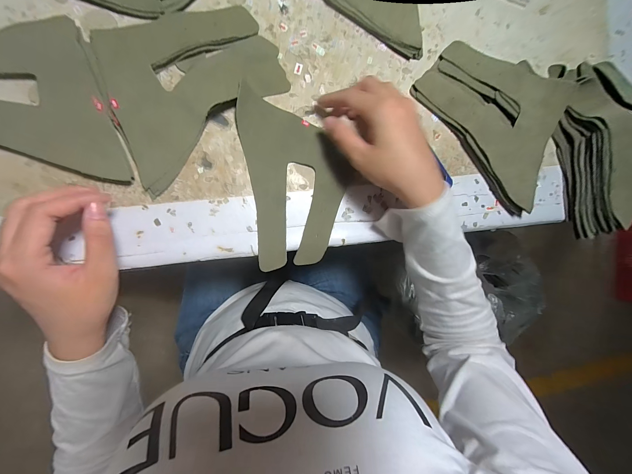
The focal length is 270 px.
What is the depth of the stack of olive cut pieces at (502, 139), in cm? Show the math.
Edge pixels: (409, 91), (549, 139)
True size: about 16.8 cm
Apparent size = sqrt((549 - 409)^2 + (139 - 91)^2) = 148 px
Distance from the camera = focal length * true size / apparent size = 270 * 16.8 / 148 = 30.6 cm
